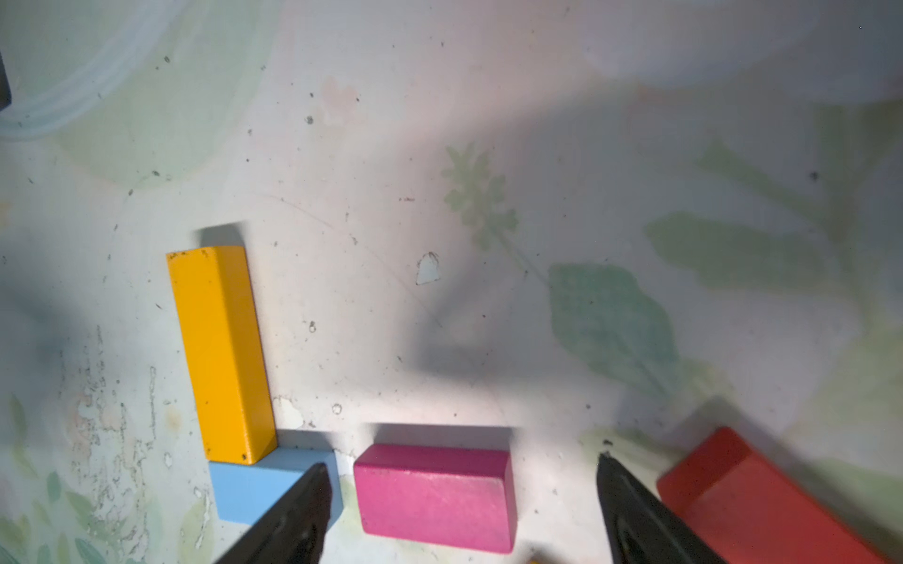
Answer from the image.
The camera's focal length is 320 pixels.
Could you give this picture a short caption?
Colourful blocks on a worn, leaf-patterned surface

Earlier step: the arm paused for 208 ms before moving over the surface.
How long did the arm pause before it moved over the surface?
It paused for 208 ms.

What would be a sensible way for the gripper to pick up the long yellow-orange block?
Grip it across its narrow width and lift straight up, so it doesn't drag the blue block touching its end.

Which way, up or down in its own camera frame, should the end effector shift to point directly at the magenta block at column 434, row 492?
Should be down.

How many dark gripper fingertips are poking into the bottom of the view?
Two dark fingertips are visible.

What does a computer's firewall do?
Filters network traffic to block unwanted connections

